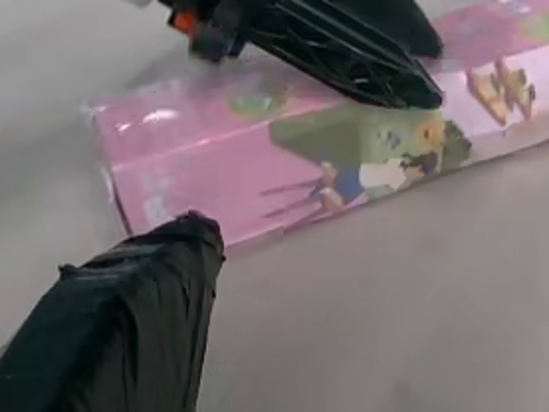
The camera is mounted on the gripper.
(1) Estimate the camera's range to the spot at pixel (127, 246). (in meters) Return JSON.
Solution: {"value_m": 0.094}
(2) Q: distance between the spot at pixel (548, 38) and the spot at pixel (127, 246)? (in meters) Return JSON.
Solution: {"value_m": 0.248}
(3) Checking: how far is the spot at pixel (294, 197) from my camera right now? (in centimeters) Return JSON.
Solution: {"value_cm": 29.1}
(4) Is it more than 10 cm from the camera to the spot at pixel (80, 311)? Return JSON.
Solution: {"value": false}
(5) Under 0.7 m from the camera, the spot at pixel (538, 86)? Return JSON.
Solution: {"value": true}
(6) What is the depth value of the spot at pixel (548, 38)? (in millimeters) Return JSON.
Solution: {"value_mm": 295}
